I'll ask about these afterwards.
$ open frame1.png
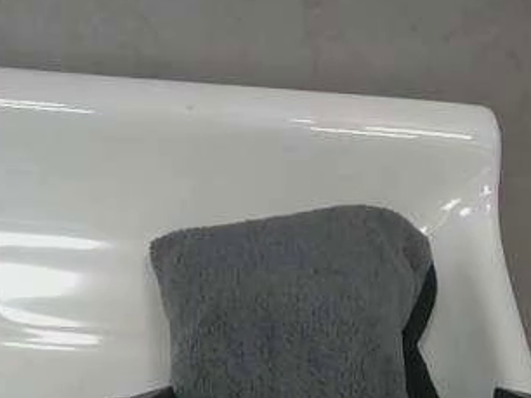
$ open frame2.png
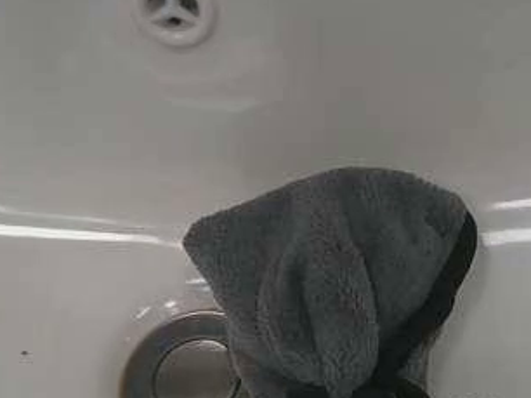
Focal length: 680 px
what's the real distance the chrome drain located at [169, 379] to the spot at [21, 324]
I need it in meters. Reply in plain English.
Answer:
approx 0.069 m
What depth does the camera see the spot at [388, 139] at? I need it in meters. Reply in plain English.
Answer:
Looks like 0.242 m.
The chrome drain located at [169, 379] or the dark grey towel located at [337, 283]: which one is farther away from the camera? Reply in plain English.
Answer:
The chrome drain is further away.
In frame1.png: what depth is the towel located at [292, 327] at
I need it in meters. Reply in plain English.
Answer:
Estimated at 0.210 m.
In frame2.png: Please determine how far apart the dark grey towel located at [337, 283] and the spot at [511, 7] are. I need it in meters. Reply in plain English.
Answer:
Close to 0.103 m.
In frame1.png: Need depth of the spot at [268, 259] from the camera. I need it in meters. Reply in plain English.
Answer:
About 0.232 m from the camera.
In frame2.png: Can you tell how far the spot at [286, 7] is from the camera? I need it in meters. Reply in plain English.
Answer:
Around 0.224 m.
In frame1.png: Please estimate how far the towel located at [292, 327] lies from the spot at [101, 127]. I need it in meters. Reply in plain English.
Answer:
Close to 0.114 m.
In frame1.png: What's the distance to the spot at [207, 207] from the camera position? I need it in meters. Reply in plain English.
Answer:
0.270 m from the camera.
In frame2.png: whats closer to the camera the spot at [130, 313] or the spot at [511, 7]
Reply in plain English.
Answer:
The spot at [511, 7] is nearer the lens.
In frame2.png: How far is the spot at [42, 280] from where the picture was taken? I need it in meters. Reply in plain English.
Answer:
Depth: 0.284 m.
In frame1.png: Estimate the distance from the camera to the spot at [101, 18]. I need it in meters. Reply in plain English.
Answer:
Its depth is about 0.264 m.
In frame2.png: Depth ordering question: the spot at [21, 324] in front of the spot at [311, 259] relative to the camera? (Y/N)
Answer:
N
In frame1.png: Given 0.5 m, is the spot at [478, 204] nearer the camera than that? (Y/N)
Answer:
Y
